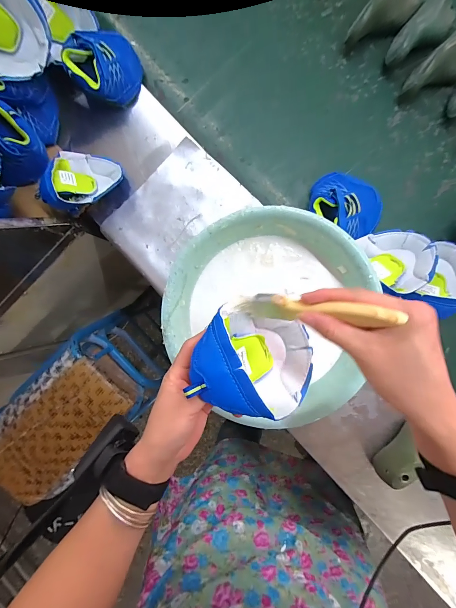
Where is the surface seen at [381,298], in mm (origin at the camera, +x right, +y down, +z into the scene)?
(119, -4, 227)

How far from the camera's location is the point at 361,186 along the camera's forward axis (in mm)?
504

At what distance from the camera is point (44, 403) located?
616mm

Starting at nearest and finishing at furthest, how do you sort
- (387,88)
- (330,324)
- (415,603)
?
(330,324)
(387,88)
(415,603)

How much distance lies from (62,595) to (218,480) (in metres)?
0.37

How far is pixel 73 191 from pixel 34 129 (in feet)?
0.48

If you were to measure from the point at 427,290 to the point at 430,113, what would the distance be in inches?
12.71

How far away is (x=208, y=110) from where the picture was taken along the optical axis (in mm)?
560

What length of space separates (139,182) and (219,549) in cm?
63.8

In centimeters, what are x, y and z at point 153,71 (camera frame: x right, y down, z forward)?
(-14.4, -45.3, 56.8)

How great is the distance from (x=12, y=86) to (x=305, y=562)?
0.89m

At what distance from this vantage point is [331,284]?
47.3 cm

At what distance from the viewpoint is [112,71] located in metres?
0.51

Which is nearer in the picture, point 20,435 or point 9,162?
point 9,162

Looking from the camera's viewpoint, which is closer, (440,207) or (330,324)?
(330,324)

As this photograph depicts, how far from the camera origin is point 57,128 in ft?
1.82

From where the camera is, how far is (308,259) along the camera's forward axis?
1.555 feet

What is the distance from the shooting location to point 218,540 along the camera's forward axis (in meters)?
0.46

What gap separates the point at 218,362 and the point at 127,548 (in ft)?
0.71

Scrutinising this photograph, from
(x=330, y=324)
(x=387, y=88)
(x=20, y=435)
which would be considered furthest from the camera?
(x=20, y=435)

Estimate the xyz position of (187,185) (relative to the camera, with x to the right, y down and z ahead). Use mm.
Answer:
(-75, -221, 545)

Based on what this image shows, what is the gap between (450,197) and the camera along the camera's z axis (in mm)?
533

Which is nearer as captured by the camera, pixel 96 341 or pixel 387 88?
pixel 387 88
